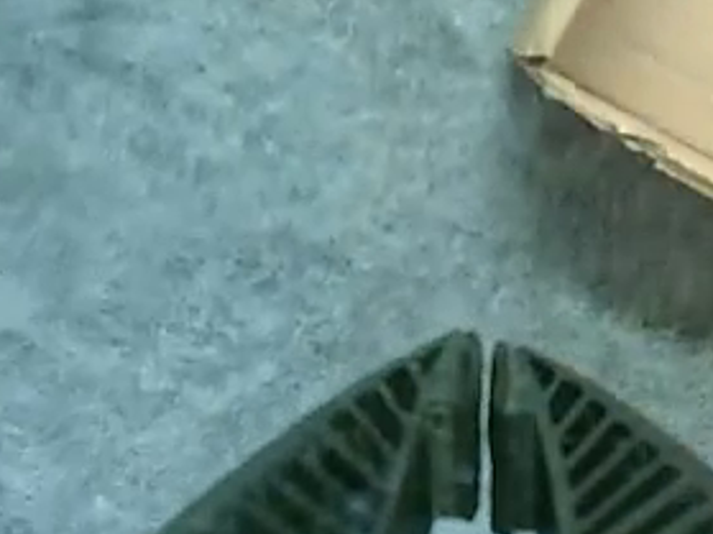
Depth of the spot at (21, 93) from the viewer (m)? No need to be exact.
0.22 m.

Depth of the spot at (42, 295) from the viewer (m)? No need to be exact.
0.22 m.

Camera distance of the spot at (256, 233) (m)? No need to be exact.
0.22 m.

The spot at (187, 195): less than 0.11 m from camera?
No.

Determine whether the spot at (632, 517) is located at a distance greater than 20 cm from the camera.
No.

